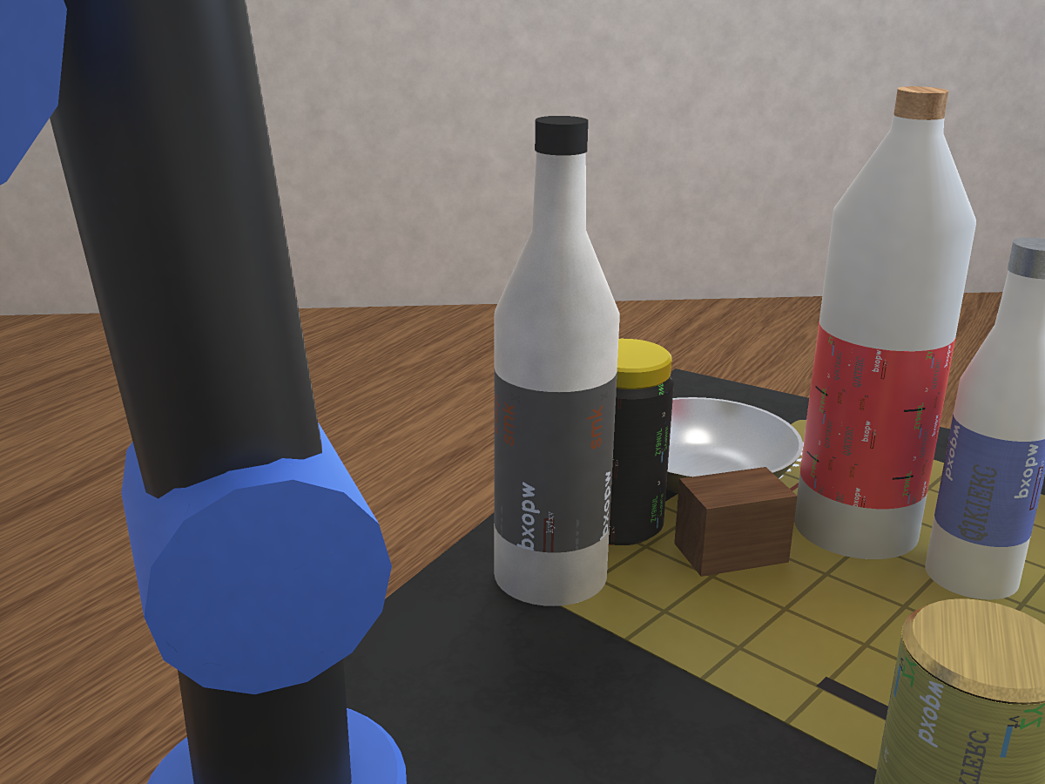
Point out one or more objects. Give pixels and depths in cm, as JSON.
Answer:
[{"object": "bottle", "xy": [886, 339], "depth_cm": 68.9}]

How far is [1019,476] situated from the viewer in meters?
0.672

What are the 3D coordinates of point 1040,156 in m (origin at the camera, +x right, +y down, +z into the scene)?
(1.727, -0.786, 3.606)

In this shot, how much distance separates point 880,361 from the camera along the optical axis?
2.280 feet

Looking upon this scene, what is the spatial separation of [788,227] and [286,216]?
164.9 centimetres

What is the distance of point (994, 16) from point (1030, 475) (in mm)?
3219

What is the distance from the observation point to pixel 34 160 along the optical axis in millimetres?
3278

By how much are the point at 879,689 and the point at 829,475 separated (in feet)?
0.542

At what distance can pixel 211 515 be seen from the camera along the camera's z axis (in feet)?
1.272

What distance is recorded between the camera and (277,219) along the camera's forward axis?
391 millimetres

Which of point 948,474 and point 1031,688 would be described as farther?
point 948,474

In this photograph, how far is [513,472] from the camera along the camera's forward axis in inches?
26.31

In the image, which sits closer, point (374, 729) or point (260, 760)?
point (260, 760)

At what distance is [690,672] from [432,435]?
2.076 m

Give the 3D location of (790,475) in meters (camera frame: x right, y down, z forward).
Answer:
(0.214, 0.067, 0.865)

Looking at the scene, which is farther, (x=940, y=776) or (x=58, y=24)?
(x=940, y=776)

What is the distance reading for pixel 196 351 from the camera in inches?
14.92

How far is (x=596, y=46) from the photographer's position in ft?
10.881
